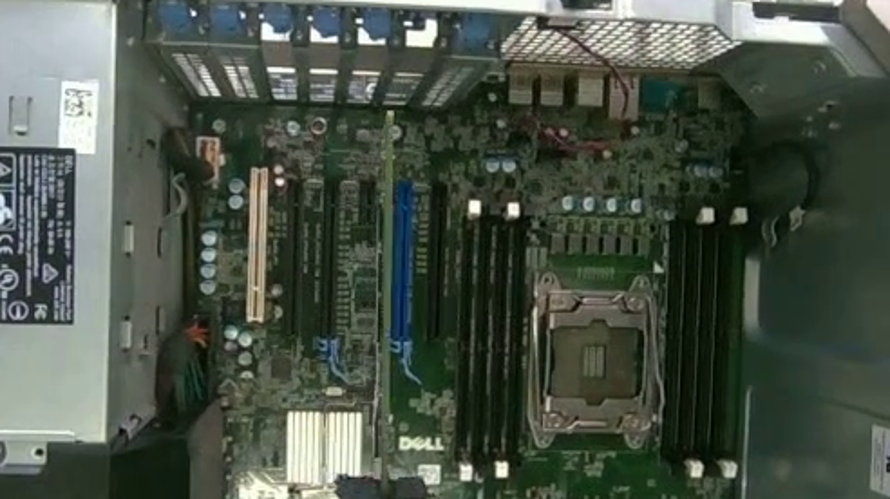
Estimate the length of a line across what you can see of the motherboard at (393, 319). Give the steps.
True size ≈ 31.5 cm
Opposite edges: (200, 311), (735, 334)
Size in pixels = √((735 − 200)² + (334 − 311)²) = 535 px
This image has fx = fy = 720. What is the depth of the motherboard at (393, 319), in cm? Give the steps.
Depth = focal length × true size ÷ size in pixels = 720 × 31.5 ÷ 535 = 42.4 cm
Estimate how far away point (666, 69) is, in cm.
38.4
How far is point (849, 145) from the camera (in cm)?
34.3
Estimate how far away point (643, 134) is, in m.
0.421
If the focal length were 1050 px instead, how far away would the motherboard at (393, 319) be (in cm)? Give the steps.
Depth = focal length × true size ÷ size in pixels = 1050 × 31.5 ÷ 535 = 61.8 cm
